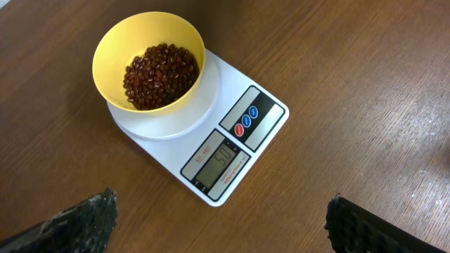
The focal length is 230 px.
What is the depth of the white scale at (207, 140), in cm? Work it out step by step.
Actual span: about 15.0 cm
Edge pixels: (159, 162), (233, 68)
Span in pixels = sqrt((233 - 159)^2 + (162 - 68)^2) = 120 px
Depth = focal length * actual span / span in pixels = 230 * 15.0 / 120 = 28.8 cm
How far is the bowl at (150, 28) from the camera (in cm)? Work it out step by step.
Actual span: about 11.6 cm
Edge pixels: (94, 54), (202, 70)
Span in pixels = sqrt((202 - 94)^2 + (70 - 54)^2) = 109 px
Depth = focal length * actual span / span in pixels = 230 * 11.6 / 109 = 24.5 cm
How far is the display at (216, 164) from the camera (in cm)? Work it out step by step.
Actual span: about 5.2 cm
Edge pixels: (202, 184), (229, 148)
Span in pixels = sqrt((229 - 202)^2 + (184 - 148)^2) = 45 px
Depth = focal length * actual span / span in pixels = 230 * 5.2 / 45 = 26.6 cm
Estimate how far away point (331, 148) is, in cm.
28.7
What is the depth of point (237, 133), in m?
0.278
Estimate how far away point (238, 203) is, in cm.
27.4
